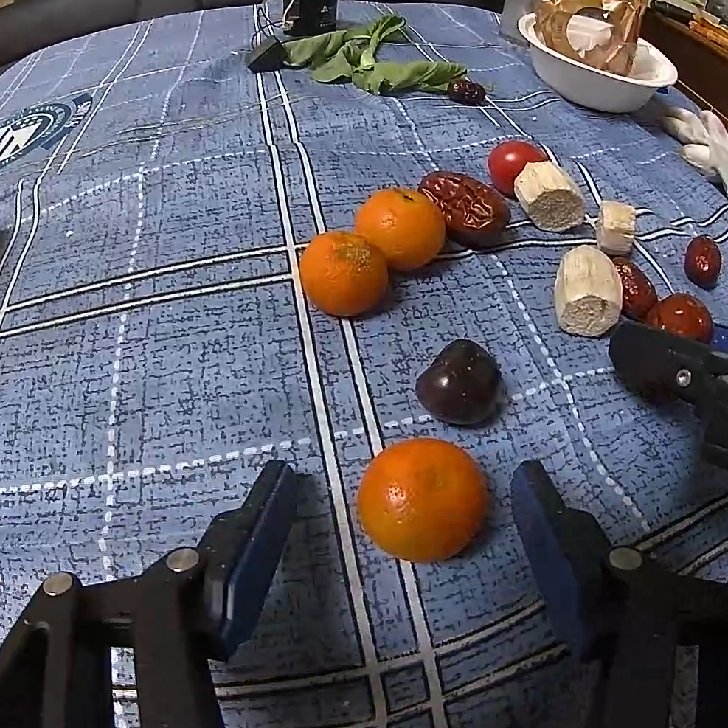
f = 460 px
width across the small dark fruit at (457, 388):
1.0 inches
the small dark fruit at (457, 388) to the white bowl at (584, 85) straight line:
12.3 inches
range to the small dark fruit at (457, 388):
5.2 inches
